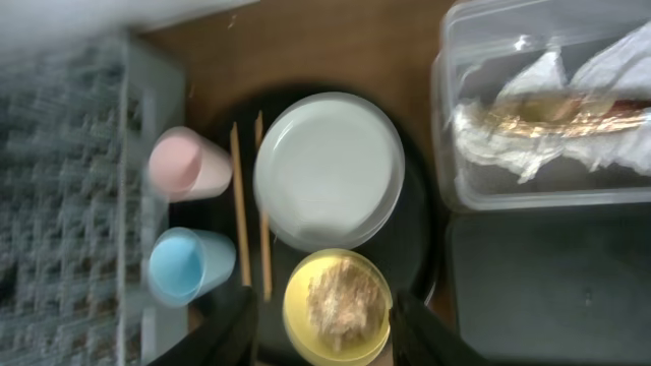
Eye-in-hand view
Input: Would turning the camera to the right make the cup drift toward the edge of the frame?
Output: yes
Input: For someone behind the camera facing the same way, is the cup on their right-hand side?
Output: no
